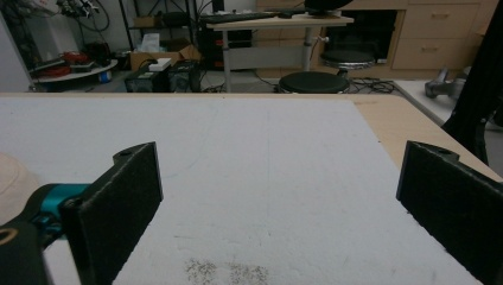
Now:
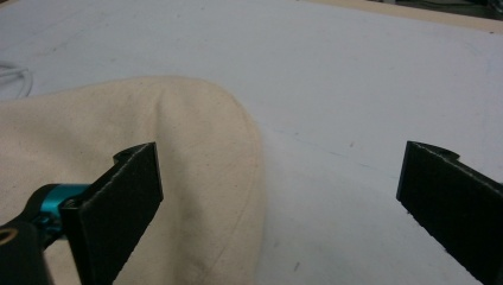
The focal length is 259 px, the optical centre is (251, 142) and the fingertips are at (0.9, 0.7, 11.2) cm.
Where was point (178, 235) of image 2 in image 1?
out of view
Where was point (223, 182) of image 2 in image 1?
out of view
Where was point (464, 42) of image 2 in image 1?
[207, 104]
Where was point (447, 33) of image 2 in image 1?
[199, 101]
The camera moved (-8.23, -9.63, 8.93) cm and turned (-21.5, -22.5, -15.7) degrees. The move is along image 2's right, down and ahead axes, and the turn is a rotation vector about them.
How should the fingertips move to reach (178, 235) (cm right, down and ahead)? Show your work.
Same point in image 1: out of view, so can't triangulate
Depth by eye ≈ 14.0 cm
Right of the camera = (x − centre x) × depth ÷ focal length = (178 − 251) × 14.0 ÷ 259 = -3.9 cm
Down from the camera = (y − centre y) × depth ÷ focal length = (235 − 142) × 14.0 ÷ 259 = 5.0 cm
From the fingertips = (right, down, depth) − fingertips = (-3.9, 5.0, 14.0) − (0.9, 0.7, 11.2) = (-4.8, 4.3, 2.8) cm
Would the fingertips close on that exact spot? no
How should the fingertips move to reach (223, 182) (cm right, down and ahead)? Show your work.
Same point in image 1: out of view, so can't triangulate
Depth by eye ≈ 14.9 cm
Right of the camera = (x − centre x) × depth ÷ focal length = (223 − 251) × 14.9 ÷ 259 = -1.6 cm
Down from the camera = (y − centre y) × depth ÷ focal length = (182 − 142) × 14.9 ÷ 259 = 2.3 cm
From the fingertips = (right, down, depth) − fingertips = (-1.6, 2.3, 14.9) − (0.9, 0.7, 11.2) = (-2.5, 1.6, 3.7) cm
Would the fingertips close on that exact spot? no
